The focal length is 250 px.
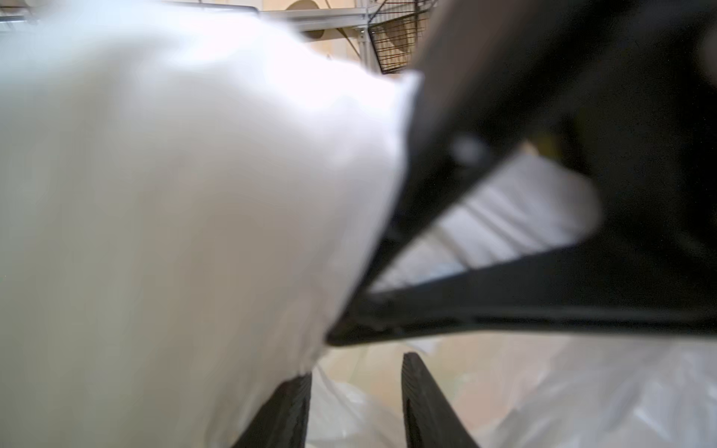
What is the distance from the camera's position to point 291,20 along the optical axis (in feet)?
1.540

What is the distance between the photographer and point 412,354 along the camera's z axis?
0.090 m

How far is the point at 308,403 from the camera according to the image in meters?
0.089

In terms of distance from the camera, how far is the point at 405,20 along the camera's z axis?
527 mm

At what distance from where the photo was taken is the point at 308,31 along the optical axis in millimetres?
516

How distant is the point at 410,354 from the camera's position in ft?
0.302

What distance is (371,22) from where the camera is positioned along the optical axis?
0.585m
